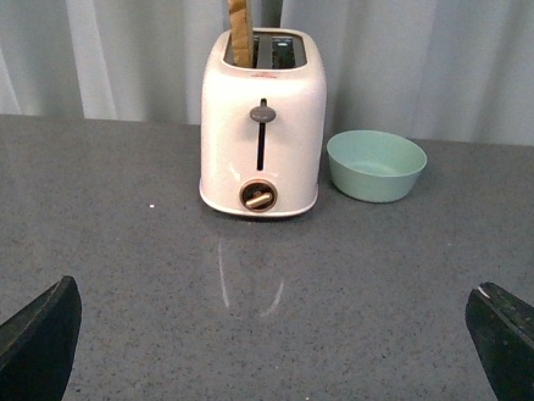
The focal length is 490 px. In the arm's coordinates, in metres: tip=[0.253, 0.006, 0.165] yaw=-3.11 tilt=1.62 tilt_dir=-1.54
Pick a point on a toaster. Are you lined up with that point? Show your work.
Toaster: at (262, 128)
Where the gripper would land if lowered vertically: below the image
Offset right in the image ≈ 0.031 m
Offset up in the image ≈ 0.365 m
Image right, in the arm's axes = (cos(yaw), sin(yaw)) = (cos(-3.11), sin(-3.11)) = (-1.000, -0.032)
Image up, in the arm's axes = (-sin(yaw), cos(yaw)) = (0.032, -1.000)
Move = offset right × image right + offset up × image up = 0.031 × (-1.000, -0.032) + 0.365 × (0.032, -1.000) = (-0.019, -0.366) m
New position = tip + move = (0.253, 0.006) + (-0.019, -0.366) = (0.234, -0.360) m
Distance to move = √((-0.019)² + (-0.366)²) = 0.366 m
Lined up (within 0.02 m)? 0.366 ≥ 0.02, so no
